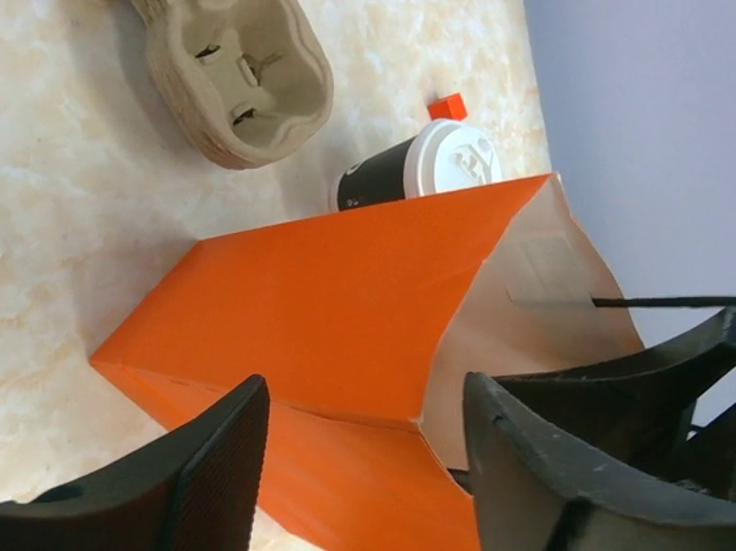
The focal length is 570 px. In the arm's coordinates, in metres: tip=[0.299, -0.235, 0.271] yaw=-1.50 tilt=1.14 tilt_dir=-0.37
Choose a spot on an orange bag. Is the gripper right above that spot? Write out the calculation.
Orange bag: pixel (369, 300)
Spot straight below the gripper: (68, 374)
Gap right in the image ≈ 0.036 m
Gap up in the image ≈ 0.030 m
Image right, in the arm's axes = (cos(yaw), sin(yaw)) = (cos(-1.50), sin(-1.50)) = (0.071, -0.997)
Image up, in the arm's axes = (-sin(yaw), cos(yaw)) = (0.997, 0.071)
Move = gap right × image right + gap up × image up = 0.036 × (0.071, -0.997) + 0.030 × (0.997, 0.071) = (0.032, -0.034) m
New position = tip + move = (0.299, -0.235) + (0.032, -0.034) = (0.331, -0.269) m
Distance to move = √(0.032² + (-0.034)²) = 0.047 m
Lined up (within 0.02 m)? 0.047 ≥ 0.02, so no
